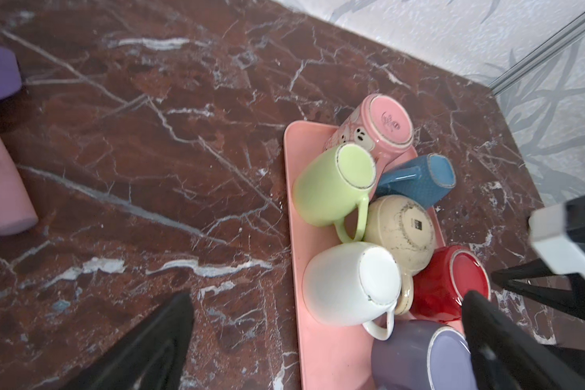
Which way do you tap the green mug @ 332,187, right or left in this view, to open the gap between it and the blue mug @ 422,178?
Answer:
left
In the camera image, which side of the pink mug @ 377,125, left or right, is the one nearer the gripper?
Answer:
left
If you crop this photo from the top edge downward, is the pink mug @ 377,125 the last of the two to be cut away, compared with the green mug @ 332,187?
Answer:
no
